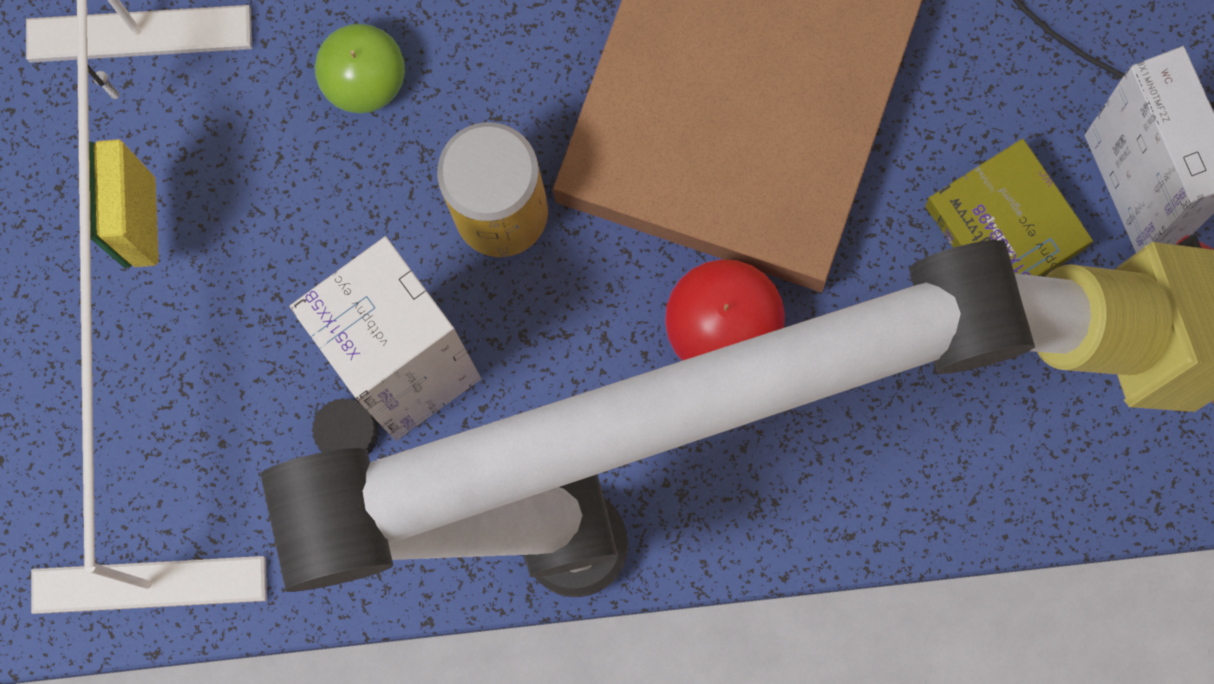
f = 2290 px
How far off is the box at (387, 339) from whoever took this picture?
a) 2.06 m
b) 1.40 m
b)
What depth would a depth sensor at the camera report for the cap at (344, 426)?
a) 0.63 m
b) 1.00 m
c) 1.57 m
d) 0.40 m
c)
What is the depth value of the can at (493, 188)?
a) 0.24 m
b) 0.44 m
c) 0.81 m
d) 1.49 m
d)
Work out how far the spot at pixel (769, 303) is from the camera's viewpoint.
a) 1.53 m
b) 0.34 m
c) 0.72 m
a)
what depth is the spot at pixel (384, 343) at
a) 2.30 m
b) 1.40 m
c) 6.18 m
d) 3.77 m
b)
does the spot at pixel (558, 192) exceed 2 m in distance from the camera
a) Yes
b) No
b)
